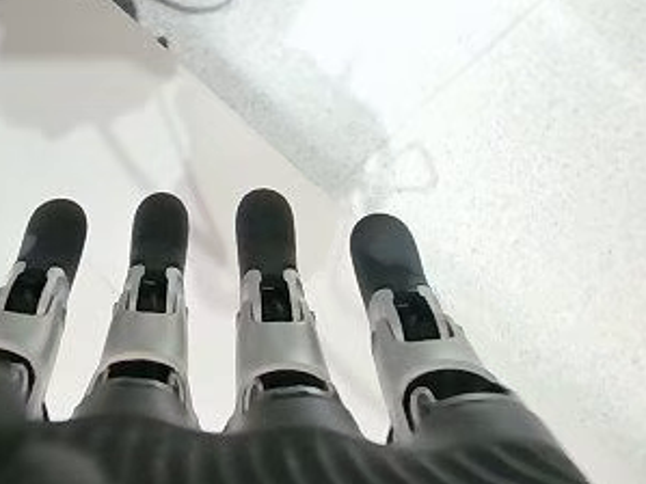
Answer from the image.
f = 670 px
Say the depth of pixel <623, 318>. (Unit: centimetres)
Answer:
That's 68.4 centimetres.
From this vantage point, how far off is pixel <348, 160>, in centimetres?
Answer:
Somewhere near 62.5 centimetres.
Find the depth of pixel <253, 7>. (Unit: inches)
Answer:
It's 22.5 inches away.
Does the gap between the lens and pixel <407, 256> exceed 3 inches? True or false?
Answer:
True
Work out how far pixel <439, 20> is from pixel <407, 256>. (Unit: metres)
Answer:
approx 0.505 metres
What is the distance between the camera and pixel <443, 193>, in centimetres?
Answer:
Looks like 64.0 centimetres.
